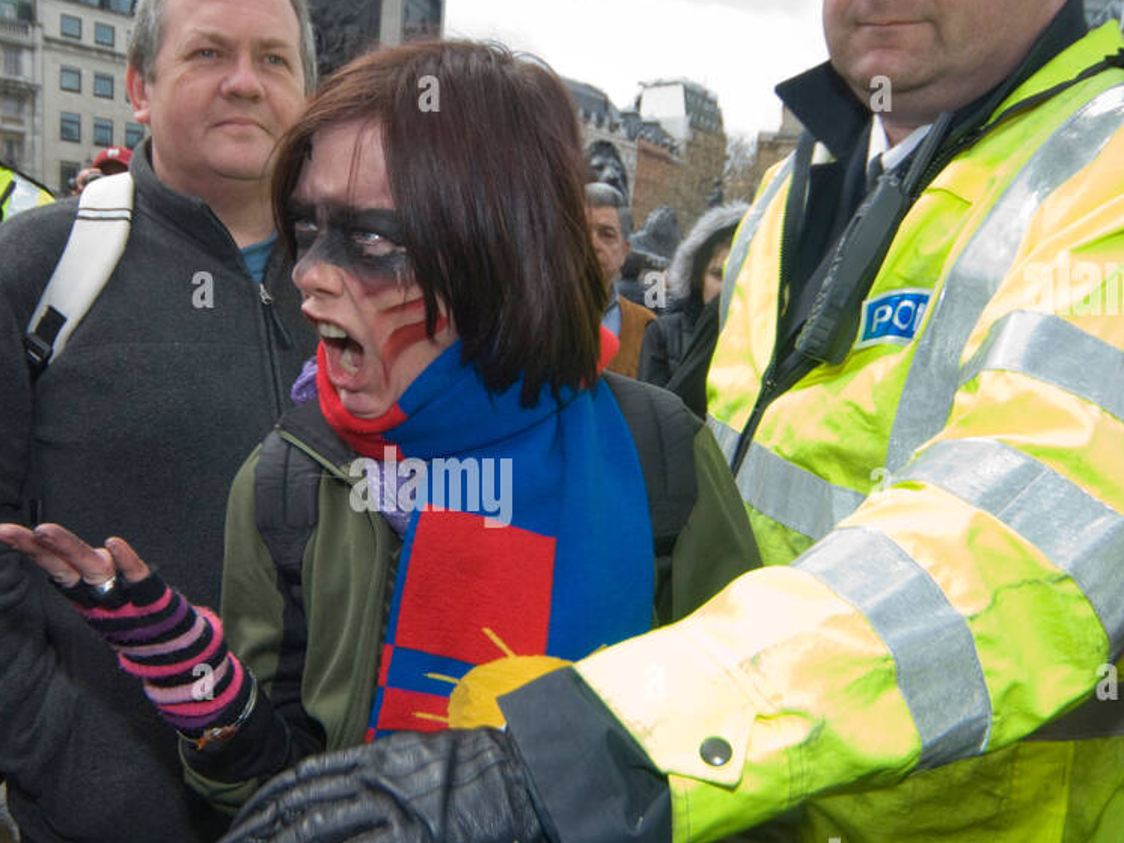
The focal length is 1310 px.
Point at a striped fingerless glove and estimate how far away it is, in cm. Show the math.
Position in the image: (171, 650)
Endpoints: (80, 584), (240, 718)
Apparent span = sqrt((240 - 80)^2 + (718 - 584)^2) = 209 px
Actual span: about 17.8 cm
Depth = focal length * actual span / apparent span = 1310 * 17.8 / 209 = 111.6 cm
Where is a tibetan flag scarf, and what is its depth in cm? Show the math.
Position in the image: (497, 531)
Endpoints: (443, 727), (514, 386)
Apparent span = sqrt((514 - 443)^2 + (727 - 386)^2) = 348 px
Actual span: about 31.5 cm
Depth = focal length * actual span / apparent span = 1310 * 31.5 / 348 = 118.6 cm
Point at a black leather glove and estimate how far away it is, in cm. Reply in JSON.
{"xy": [377, 824], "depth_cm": 78.2}
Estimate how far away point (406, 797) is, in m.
0.775
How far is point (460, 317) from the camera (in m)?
1.194
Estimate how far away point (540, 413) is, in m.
1.222
